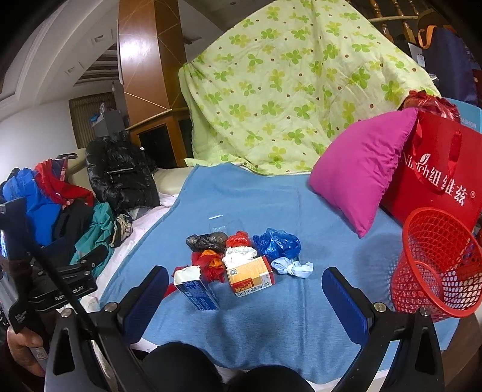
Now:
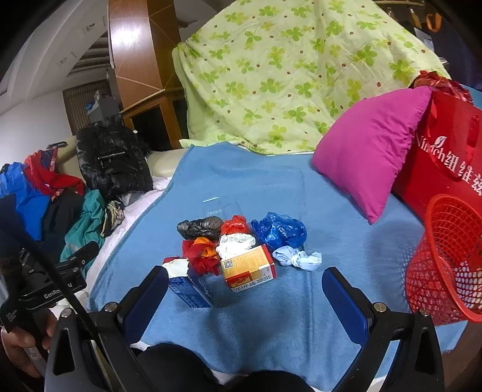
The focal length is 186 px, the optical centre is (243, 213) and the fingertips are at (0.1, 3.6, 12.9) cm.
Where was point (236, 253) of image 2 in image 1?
[239, 263]
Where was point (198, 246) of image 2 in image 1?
[206, 257]
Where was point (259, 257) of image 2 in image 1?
[260, 266]
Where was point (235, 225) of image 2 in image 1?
[239, 239]
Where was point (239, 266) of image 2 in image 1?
[242, 274]
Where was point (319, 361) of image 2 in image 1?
[312, 355]
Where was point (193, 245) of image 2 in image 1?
[201, 256]
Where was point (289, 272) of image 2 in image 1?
[285, 279]
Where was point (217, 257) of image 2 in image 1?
[223, 266]
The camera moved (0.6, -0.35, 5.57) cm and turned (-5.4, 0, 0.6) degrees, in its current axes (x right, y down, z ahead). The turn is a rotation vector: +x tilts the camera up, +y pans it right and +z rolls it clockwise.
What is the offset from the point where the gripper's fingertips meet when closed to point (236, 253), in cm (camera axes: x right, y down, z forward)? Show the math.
Match in image 1: (239, 263)
Lens distortion: small
Corrected for the turn = (239, 263) rotated by (5.4, 0, -0.6) degrees = (240, 245)
Parallax in y = 245 − 253 = -8 px, too small to triangulate
Depth ≈ 31.3 cm
Right of the camera ≈ -1.3 cm
Down from the camera ≈ 6.9 cm
Offset = (right, down, depth) − fingertips = (-1.3, 6.9, 31.3) − (0.1, 3.6, 12.9) = (-1.4, 3.3, 18.4) cm
Would closing now pinch that exact spot? no
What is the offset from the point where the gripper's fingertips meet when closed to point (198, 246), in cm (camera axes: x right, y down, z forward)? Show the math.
Match in image 1: (206, 257)
Lens distortion: small
Corrected for the turn = (206, 257) rotated by (5.4, 0, -0.6) degrees = (207, 239)
Parallax in x = 207 − 198 = 9 px, too small to triangulate
Depth ≈ 35.7 cm
Right of the camera ≈ -9.0 cm
Down from the camera ≈ 6.6 cm
Offset = (right, down, depth) − fingertips = (-9.0, 6.6, 35.7) − (0.1, 3.6, 12.9) = (-9.1, 3.0, 22.8) cm
Would closing now pinch that exact spot? no
